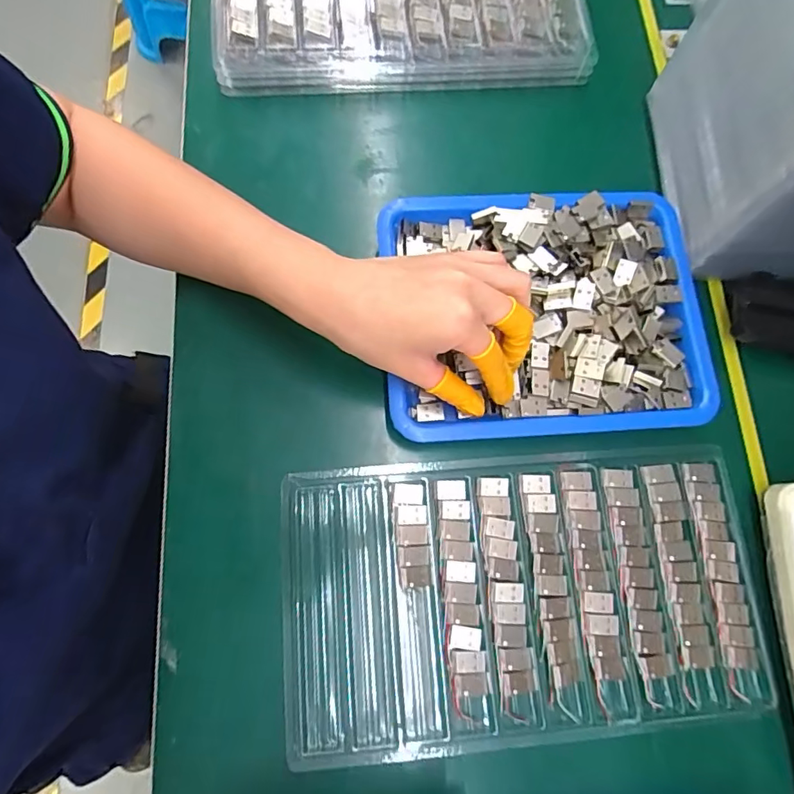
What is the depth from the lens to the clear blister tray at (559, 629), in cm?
30.8
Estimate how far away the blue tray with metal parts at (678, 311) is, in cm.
34.1
